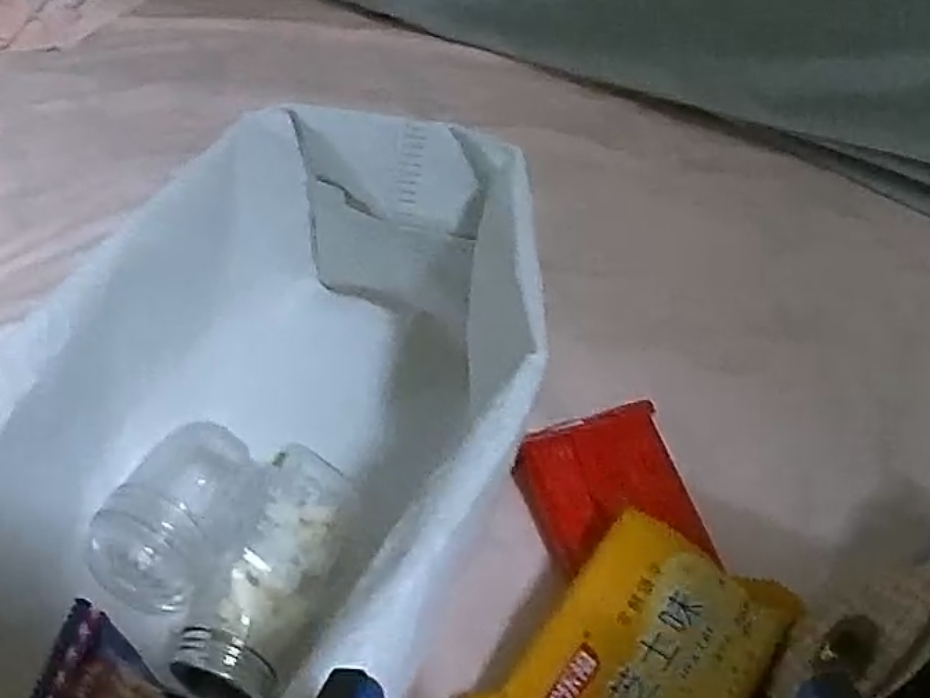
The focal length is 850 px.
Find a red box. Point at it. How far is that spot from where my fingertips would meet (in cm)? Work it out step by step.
Where the fingertips would meet: pixel (588, 697), depth ≈ 13.1 cm
Red box: pixel (605, 472), depth ≈ 30.8 cm
Ahead = object depth − fingertip depth = 30.8 − 13.1 = 17.7 cm
Right of the fingertips ≈ 0.6 cm
Down from the fingertips ≈ -3.6 cm
Distance = √(ahead² + right² + down²) = √(17.7² + 0.6² + (-3.6)²) = 18.1 cm
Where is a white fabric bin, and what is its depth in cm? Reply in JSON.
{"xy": [494, 286], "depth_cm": 26.1}
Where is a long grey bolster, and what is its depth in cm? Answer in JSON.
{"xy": [812, 37], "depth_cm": 50.3}
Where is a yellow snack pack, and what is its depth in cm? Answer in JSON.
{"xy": [639, 686], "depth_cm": 25.2}
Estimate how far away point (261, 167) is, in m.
0.288
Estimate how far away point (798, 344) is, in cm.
41.1
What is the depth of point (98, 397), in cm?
22.7
